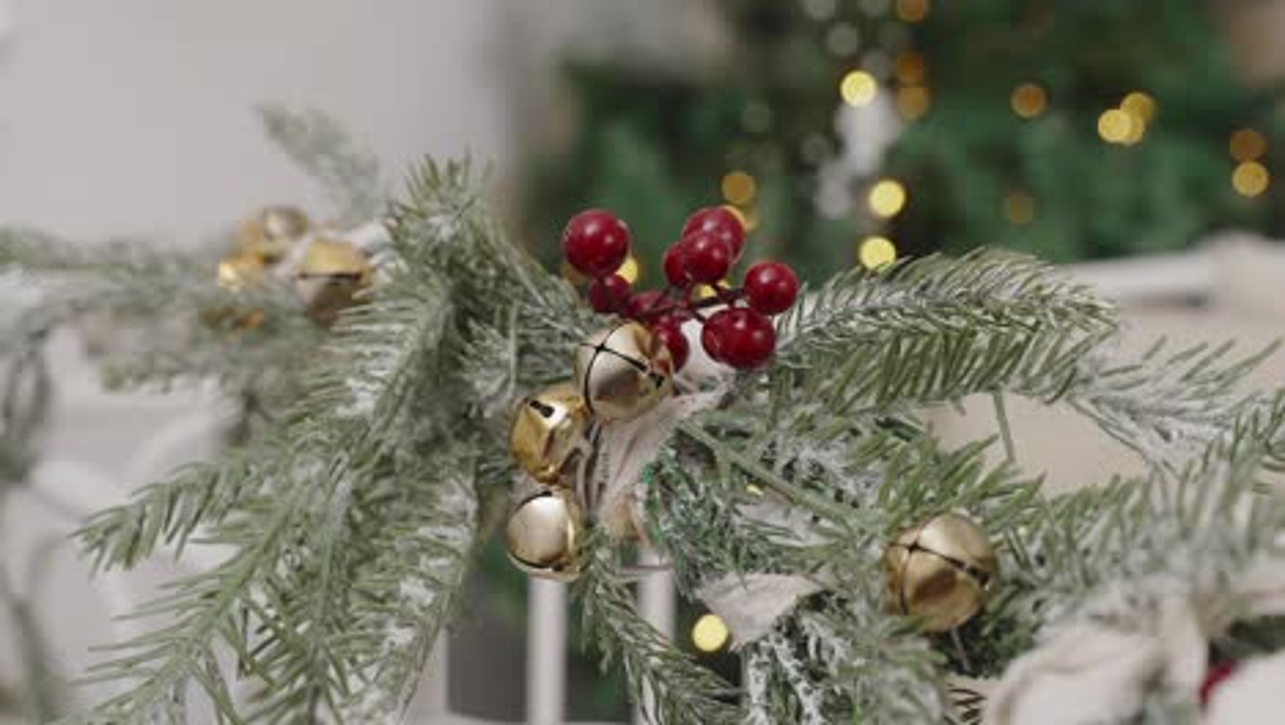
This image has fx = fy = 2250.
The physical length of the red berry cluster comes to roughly 0.06 m.
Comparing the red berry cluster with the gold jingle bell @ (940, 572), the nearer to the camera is the gold jingle bell.
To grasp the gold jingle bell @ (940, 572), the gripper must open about 0.02 m.
